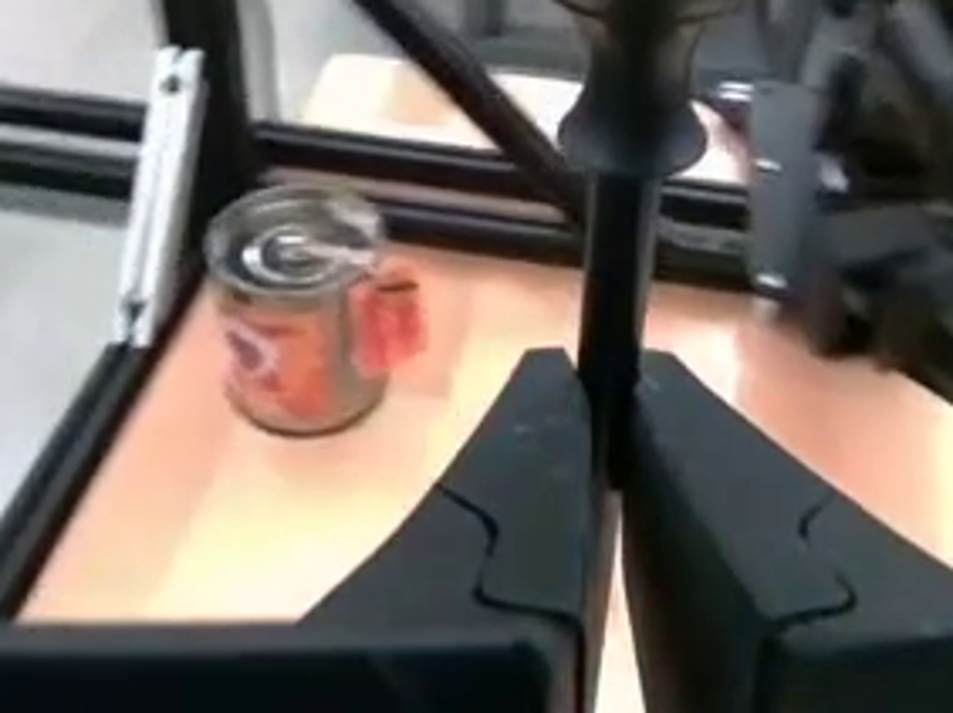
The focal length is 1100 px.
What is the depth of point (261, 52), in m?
0.602
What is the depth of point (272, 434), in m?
0.506
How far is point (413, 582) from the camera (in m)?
0.062
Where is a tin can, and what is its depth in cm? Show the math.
Position in the image: (295, 238)
Opposite edges: (294, 187), (300, 433)
Span in pixels = sqrt((300 - 294)^2 + (433 - 187)^2) = 246 px
Physical span: about 11.2 cm
Distance = focal length * physical span / span in pixels = 1100 * 11.2 / 246 = 50.1 cm
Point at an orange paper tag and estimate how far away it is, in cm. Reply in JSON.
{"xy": [386, 299], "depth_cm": 47.5}
